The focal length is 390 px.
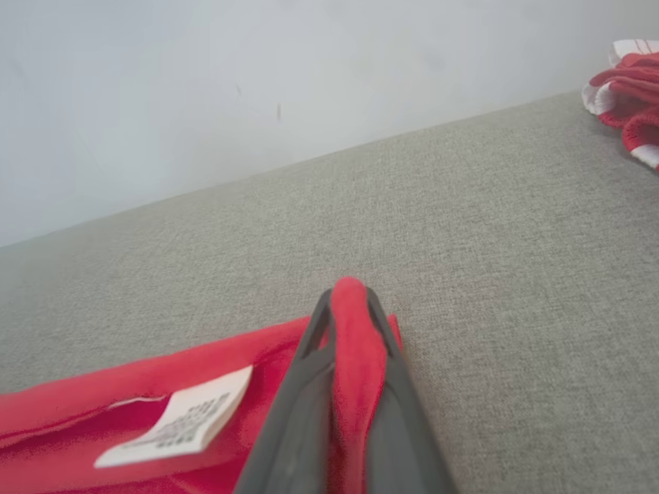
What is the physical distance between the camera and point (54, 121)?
52.0 cm

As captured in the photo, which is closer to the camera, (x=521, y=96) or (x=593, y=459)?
(x=593, y=459)

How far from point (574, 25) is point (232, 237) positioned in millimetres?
399

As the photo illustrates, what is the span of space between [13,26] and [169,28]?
0.587 ft

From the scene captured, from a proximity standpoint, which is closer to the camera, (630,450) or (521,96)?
(630,450)

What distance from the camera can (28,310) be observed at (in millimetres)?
282

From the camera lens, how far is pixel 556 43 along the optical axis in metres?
0.40

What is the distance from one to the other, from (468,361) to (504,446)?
32mm

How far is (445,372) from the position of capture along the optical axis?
132 mm

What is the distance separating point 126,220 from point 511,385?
0.36 meters

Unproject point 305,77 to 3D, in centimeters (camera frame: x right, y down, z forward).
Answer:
(-2.5, -18.6, 45.4)

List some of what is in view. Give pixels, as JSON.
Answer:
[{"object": "white care label", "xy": [179, 421]}]

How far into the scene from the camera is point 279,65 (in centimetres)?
45.0

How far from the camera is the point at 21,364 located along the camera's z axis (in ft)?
0.75

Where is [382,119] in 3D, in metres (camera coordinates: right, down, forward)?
(0.063, -0.149, 0.468)

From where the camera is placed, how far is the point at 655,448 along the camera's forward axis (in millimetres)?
93

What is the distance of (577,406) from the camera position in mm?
108

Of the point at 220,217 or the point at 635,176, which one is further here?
the point at 220,217
